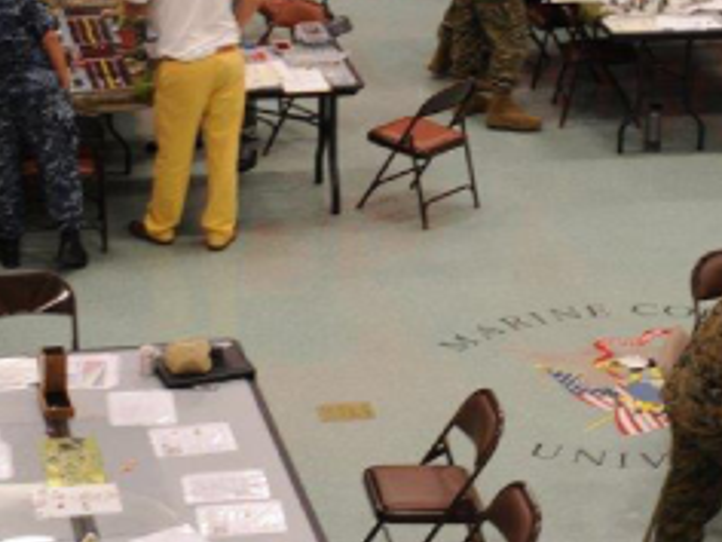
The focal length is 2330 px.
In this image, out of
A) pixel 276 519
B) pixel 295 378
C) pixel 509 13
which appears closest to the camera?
pixel 276 519

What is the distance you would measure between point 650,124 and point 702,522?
5158 mm

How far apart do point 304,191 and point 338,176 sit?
285 mm

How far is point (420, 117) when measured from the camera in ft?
37.4

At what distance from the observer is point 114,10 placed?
12.3 m

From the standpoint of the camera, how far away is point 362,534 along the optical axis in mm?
8643

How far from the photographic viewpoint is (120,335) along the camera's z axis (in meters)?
10.2

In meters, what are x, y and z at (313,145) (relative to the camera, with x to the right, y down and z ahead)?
(-0.25, -0.67, 12.56)

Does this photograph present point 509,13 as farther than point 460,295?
Yes

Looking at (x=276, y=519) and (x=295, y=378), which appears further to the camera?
(x=295, y=378)

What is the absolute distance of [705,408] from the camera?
760cm

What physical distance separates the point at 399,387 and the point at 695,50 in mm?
5130

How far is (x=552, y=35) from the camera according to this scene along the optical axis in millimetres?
13277

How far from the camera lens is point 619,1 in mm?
12621

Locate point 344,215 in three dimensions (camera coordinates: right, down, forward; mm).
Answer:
(-82, -273, 11598)

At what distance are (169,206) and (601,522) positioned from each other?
330cm

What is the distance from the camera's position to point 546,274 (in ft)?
35.8

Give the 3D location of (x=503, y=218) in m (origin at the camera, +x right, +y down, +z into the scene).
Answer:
(0.71, -0.26, 11.61)

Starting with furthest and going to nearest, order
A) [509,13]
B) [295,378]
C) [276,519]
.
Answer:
[509,13], [295,378], [276,519]

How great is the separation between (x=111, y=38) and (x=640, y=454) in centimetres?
406

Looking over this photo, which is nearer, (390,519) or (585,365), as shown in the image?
(390,519)

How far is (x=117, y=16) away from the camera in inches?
479

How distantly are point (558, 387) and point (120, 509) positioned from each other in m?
2.90
